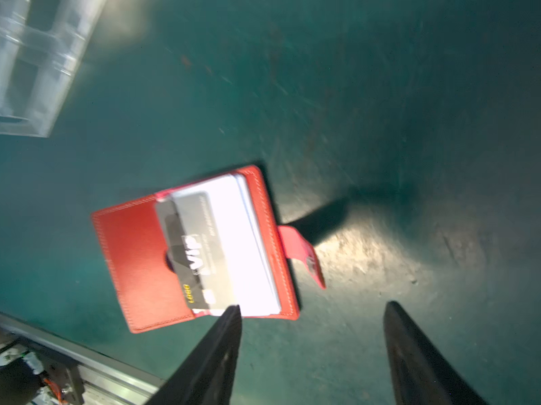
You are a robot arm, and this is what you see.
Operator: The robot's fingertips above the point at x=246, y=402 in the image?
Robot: yes
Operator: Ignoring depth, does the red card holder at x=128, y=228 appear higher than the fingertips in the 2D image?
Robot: yes
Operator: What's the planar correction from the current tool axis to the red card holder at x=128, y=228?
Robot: 156mm left, then 27mm down
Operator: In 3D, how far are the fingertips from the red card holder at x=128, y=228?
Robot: 190mm
